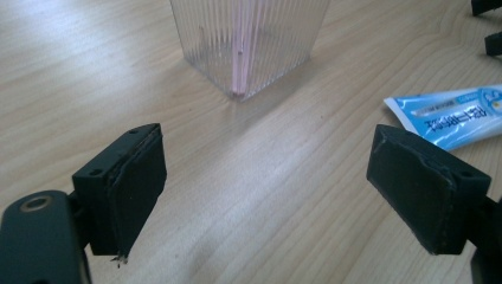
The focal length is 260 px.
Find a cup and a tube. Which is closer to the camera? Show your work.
Cup: at (249, 40), depth ≈ 16.6 cm
Tube: at (450, 115), depth ≈ 20.1 cm
Comparison: 16.6 < 20.1
Answer: cup
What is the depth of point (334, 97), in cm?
22.7
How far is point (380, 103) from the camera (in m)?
0.23
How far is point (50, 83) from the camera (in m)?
0.21
